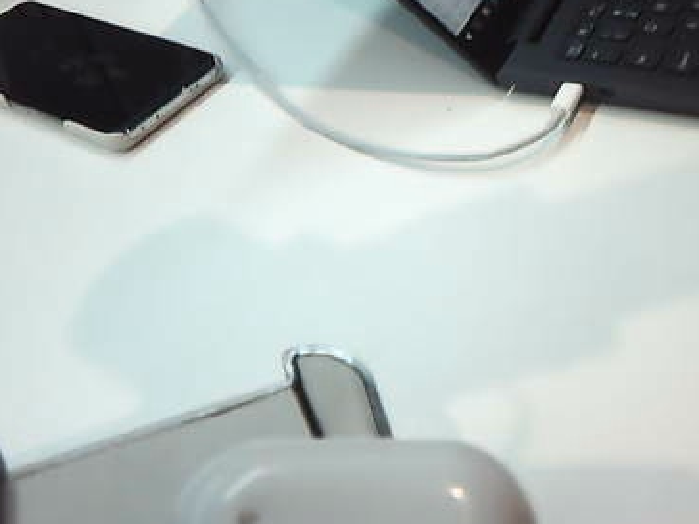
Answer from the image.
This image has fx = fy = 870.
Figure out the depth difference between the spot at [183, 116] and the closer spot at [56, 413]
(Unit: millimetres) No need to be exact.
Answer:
approx. 114 millimetres
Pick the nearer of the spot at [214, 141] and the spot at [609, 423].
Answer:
the spot at [609, 423]
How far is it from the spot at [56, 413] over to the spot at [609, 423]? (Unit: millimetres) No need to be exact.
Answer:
approx. 193 millimetres
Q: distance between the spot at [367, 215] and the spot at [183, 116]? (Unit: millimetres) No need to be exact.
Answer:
approx. 128 millimetres
